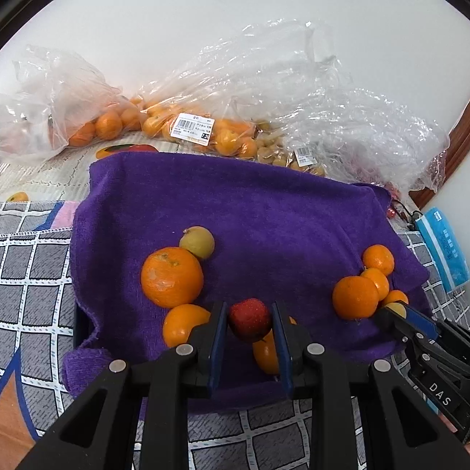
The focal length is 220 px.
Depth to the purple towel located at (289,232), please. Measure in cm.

roughly 23 centimeters

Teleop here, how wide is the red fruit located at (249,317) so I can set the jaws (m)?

roughly 0.02 meters

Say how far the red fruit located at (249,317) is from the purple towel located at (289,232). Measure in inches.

roughly 5 inches

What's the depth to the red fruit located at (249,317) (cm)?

roughly 11 centimeters

